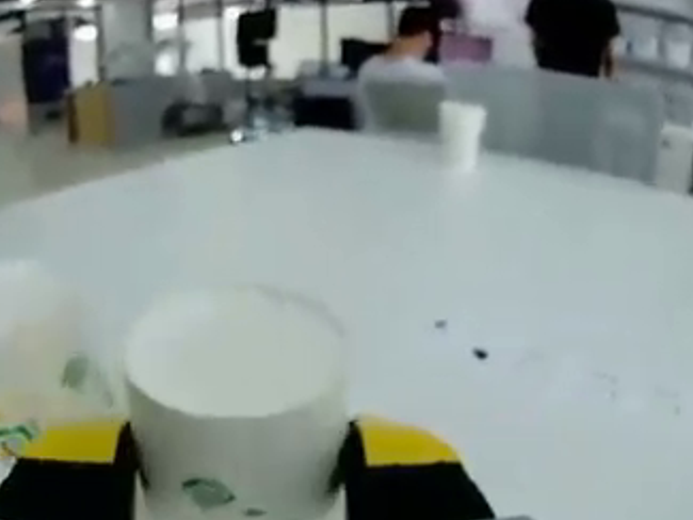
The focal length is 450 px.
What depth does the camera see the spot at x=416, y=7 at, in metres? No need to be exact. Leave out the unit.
1.8
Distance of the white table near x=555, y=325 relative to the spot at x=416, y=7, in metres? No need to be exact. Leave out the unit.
1.9
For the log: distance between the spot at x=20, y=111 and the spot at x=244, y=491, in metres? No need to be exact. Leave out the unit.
6.3
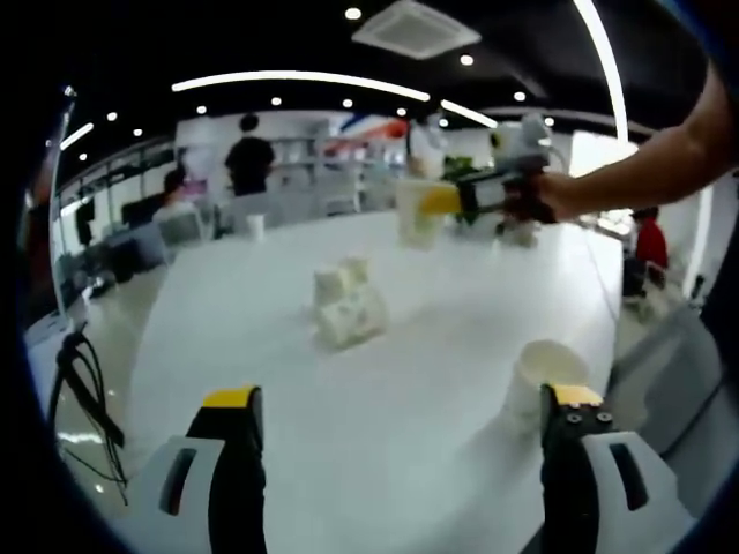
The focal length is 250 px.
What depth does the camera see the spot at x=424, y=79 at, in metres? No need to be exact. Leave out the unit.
3.2
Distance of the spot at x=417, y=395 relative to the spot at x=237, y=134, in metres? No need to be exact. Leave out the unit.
5.2
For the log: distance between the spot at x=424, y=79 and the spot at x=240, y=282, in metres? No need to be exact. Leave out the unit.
4.6
